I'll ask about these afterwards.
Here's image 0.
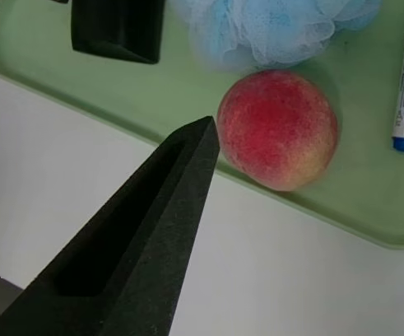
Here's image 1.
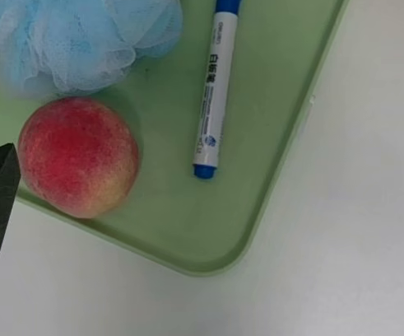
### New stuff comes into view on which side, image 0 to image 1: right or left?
right

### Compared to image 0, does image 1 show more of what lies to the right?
yes

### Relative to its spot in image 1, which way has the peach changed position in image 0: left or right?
right

